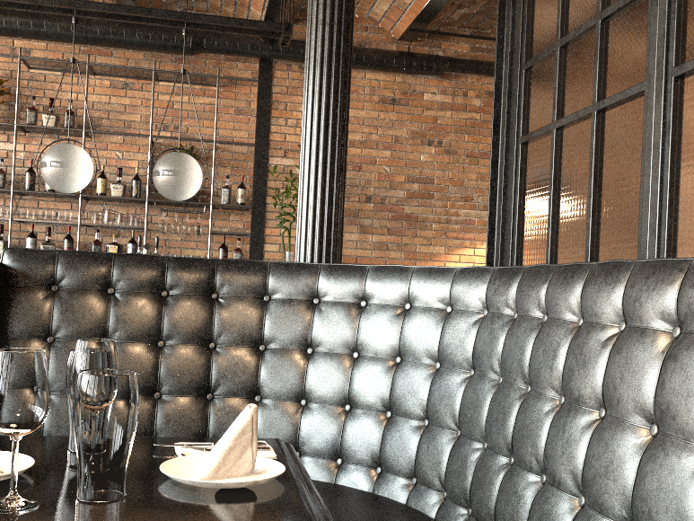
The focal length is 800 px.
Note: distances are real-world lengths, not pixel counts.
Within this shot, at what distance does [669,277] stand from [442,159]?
6.27 m

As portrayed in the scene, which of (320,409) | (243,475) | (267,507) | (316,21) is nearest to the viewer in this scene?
(267,507)

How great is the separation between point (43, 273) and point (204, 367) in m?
0.62

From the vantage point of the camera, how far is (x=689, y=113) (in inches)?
84.4

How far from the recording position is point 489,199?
350cm

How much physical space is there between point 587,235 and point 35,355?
1.92 m

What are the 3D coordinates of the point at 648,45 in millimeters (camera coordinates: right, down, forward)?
(886, -631, 2337)

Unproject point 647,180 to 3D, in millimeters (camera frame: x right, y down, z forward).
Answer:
(864, -231, 2278)

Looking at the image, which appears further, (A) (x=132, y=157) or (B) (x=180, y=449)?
(A) (x=132, y=157)

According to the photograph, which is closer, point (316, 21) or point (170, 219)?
point (316, 21)

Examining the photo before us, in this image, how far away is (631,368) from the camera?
56.7 inches

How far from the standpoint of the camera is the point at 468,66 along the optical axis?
24.3ft

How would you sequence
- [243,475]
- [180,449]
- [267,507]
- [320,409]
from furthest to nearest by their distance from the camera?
[320,409] → [180,449] → [243,475] → [267,507]

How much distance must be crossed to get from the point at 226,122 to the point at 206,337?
5.18 meters

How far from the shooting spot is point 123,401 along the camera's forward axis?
1.29 m

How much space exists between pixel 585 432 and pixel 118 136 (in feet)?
21.8

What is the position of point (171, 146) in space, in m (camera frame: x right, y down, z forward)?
(-1.65, -1.07, 7.54)

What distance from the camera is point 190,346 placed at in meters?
2.73

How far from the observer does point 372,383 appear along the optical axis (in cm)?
254

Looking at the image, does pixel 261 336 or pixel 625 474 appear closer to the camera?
pixel 625 474

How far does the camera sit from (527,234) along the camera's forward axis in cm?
318

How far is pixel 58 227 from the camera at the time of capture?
7337 mm

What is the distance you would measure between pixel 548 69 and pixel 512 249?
72 centimetres
